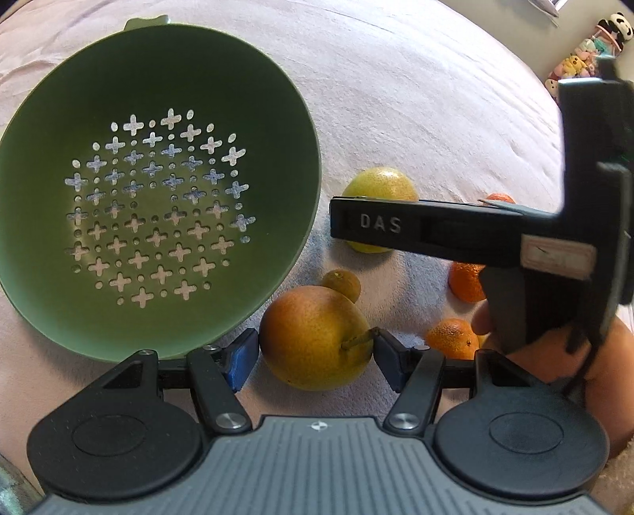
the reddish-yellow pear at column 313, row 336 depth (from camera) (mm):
132
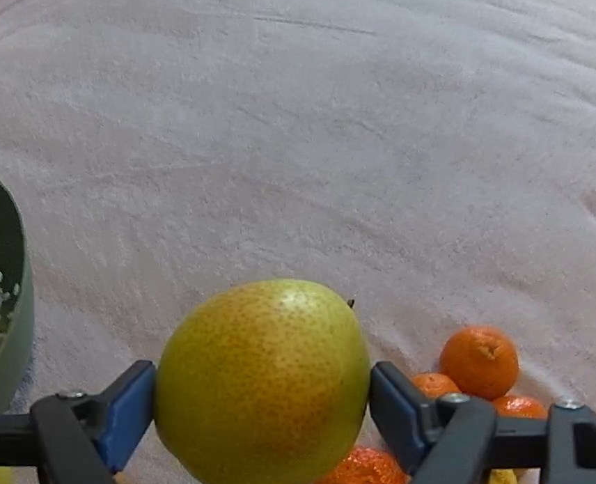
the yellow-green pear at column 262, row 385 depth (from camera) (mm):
116
